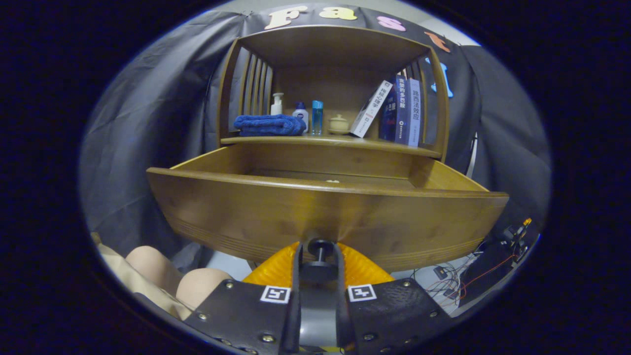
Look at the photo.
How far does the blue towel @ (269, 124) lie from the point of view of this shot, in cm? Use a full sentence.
The distance from the camera to the blue towel @ (269, 124) is 35.1cm.
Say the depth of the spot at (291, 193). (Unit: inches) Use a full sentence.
In this image, the depth of the spot at (291, 193) is roughly 5.3in.
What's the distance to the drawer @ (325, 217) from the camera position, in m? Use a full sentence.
The drawer @ (325, 217) appears at a camera distance of 0.142m.
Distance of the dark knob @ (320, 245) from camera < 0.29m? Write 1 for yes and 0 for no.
1
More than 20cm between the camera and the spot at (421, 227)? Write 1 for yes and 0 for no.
0
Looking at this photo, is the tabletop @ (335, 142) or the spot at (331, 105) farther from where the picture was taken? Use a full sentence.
Comparing the tabletop @ (335, 142) with the spot at (331, 105), the object at greater depth is the spot at (331, 105).
